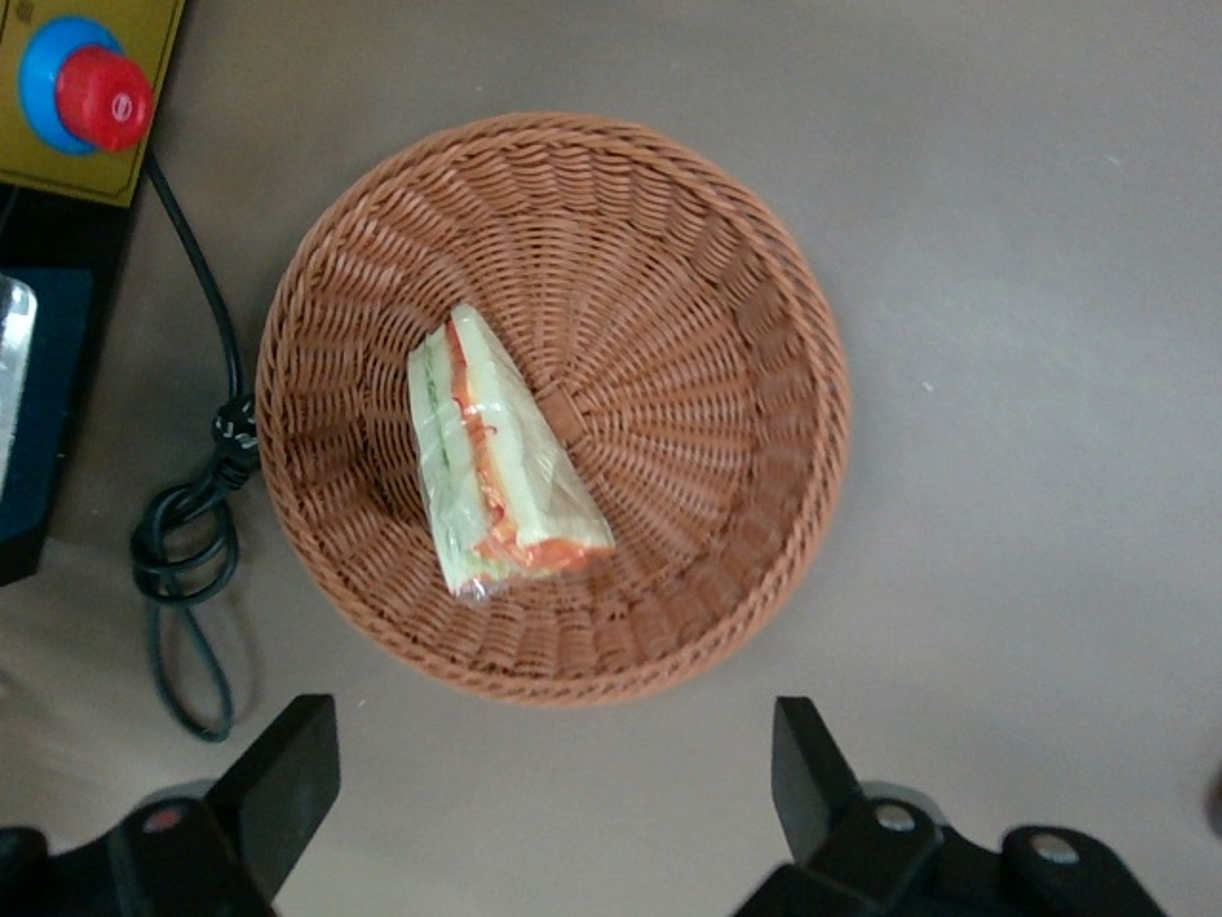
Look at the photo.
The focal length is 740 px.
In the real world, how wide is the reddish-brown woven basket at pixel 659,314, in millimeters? Approximately 291 millimeters
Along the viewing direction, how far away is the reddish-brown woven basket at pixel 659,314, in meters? Approximately 0.385 meters
